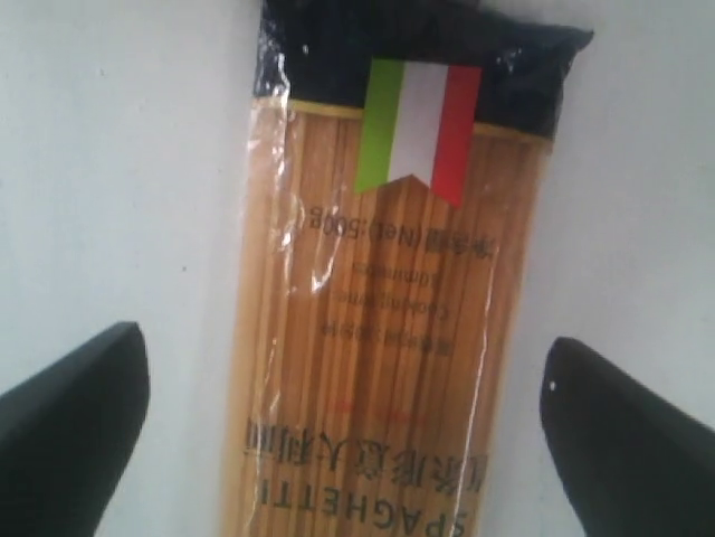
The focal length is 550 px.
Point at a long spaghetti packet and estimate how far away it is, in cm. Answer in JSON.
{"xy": [403, 131], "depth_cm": 14.7}
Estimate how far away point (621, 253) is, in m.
0.19
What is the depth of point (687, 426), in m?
0.09
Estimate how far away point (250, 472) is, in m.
0.16
